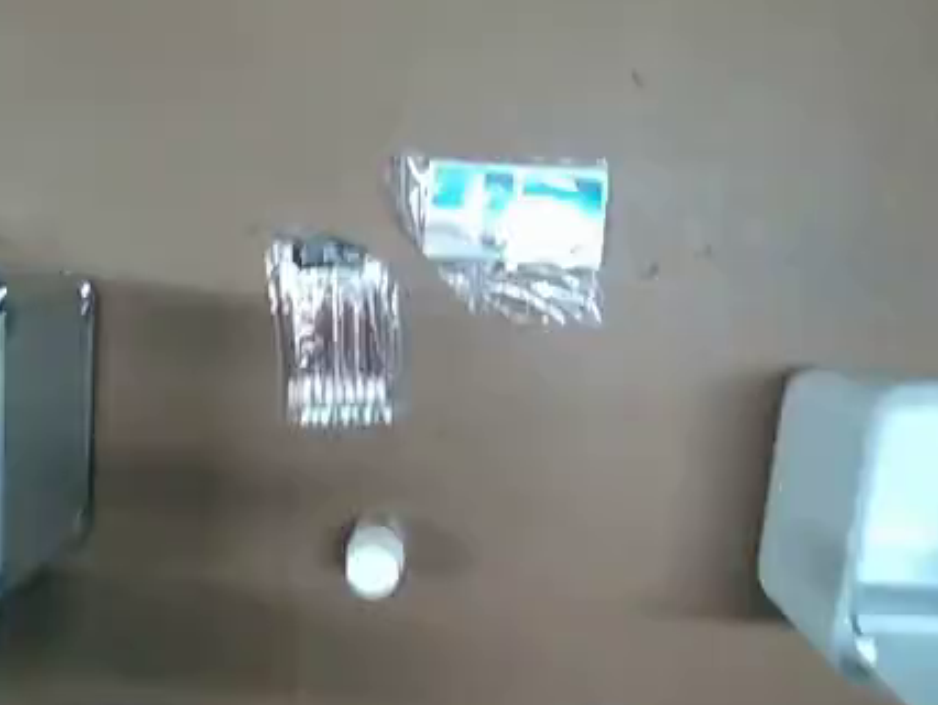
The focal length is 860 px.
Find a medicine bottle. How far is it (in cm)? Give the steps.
Position in the image: (373, 558)
Edges: (344, 558), (404, 558)
Span in pixels = 404 - 344 = 60 px
Real span ≈ 3.3 cm
Depth = focal length · real span / span in pixels = 860 · 3.3 / 60 = 47.3 cm
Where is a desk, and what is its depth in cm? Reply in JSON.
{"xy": [765, 60], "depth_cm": 45.8}
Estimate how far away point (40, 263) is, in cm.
49.0
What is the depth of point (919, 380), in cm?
49.6
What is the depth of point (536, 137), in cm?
46.9
